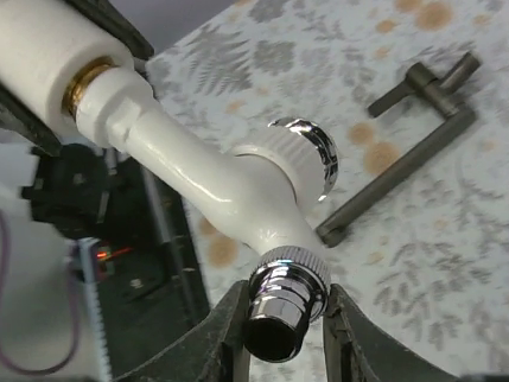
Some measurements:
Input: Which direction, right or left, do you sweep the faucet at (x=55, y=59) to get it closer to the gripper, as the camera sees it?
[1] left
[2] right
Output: 2
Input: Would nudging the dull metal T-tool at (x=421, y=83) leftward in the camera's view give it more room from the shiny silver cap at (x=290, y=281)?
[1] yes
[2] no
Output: 2
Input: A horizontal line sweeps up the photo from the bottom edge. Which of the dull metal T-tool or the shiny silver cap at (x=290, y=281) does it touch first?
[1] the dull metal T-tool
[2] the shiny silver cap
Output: 2
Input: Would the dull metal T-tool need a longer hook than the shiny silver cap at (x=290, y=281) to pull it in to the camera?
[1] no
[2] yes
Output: 2
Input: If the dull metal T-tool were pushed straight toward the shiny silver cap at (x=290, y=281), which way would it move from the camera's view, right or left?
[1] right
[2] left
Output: 2
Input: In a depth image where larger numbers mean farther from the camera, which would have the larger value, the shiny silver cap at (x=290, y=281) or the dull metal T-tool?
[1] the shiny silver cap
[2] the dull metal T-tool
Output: 2
